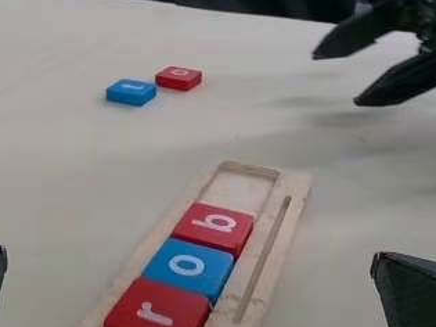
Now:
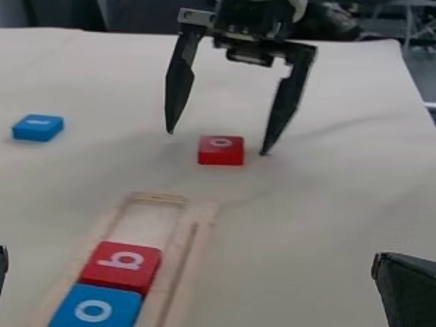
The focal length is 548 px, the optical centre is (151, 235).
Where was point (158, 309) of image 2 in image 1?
[250, 272]
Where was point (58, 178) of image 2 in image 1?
[151, 140]
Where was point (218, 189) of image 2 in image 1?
[311, 166]
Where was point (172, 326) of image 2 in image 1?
[263, 289]
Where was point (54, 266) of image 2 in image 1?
[146, 221]
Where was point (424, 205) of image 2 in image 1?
out of view
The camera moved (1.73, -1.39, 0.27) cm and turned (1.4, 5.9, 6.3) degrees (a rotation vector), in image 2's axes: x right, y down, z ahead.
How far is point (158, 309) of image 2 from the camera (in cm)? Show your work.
Match in image 1: (250, 272)
Lens distortion: small
Without the rotation = (250, 272) rotated by (-1.4, -5.9, -6.3) degrees = (197, 277)
Disparity in x = 197 - 158 = 39 px
Pixels from centre = 197 - 151 = 46 px
Depth = (focal length × move right - pixels from centre × move ahead) / disparity = (548 × 1.73 - 46 × 0.27) / 39 = (948.04 - 12.42) / 39 = 935.62 / 39 = 24.0 cm
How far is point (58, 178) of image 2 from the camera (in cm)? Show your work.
Match in image 1: (151, 140)
Lens distortion: small
Without the rotation = (151, 140) rotated by (-1.4, -5.9, -6.3) degrees = (85, 157)
Disparity in x = 85 - 58 = 27 px
Pixels from centre = 85 - 151 = -66 px
Depth = (focal length × move right - pixels from centre × move ahead) / disparity = (548 × 1.73 - (-66) × 0.27) / 27 = (948.04 - (-17.82)) / 27 = 965.86 / 27 = 35.8 cm
